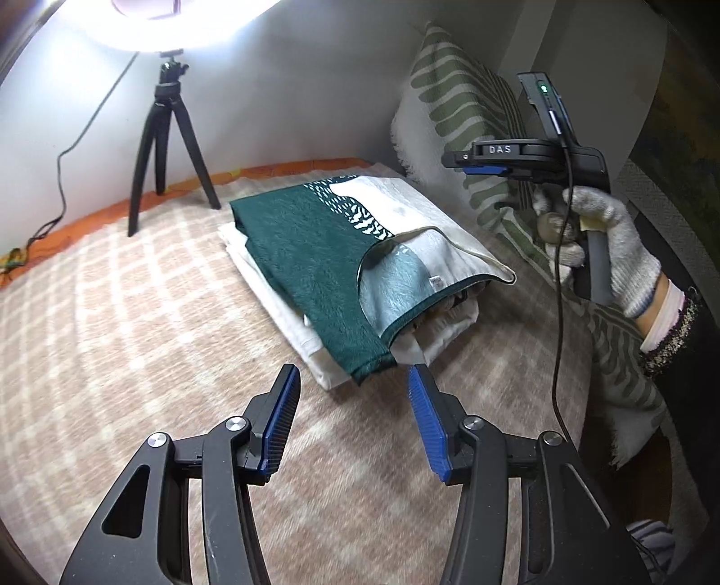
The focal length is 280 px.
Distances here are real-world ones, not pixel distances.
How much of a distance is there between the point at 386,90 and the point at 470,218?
317 millimetres

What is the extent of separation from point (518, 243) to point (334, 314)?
0.444 metres

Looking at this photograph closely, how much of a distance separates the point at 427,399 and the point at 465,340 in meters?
0.182

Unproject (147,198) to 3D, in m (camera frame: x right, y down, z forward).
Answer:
(-0.284, -0.139, 0.279)

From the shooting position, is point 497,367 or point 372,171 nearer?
point 497,367

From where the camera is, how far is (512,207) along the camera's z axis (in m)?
0.462

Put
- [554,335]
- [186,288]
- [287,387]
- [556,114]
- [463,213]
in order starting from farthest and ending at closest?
[463,213] > [554,335] > [186,288] > [556,114] > [287,387]

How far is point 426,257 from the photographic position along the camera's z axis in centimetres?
22.9

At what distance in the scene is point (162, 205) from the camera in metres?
0.275

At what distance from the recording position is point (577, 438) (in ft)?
0.672

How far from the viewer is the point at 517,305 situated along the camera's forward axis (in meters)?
0.324

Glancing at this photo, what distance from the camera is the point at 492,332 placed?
27.4 cm

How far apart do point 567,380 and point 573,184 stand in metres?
0.245

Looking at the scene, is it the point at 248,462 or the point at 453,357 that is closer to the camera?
the point at 248,462

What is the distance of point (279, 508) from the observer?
12.5 centimetres

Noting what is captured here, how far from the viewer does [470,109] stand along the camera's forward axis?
40.9cm

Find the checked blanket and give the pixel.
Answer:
(112,315)

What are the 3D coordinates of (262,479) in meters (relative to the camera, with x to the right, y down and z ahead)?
(-0.027, 0.050, 0.063)
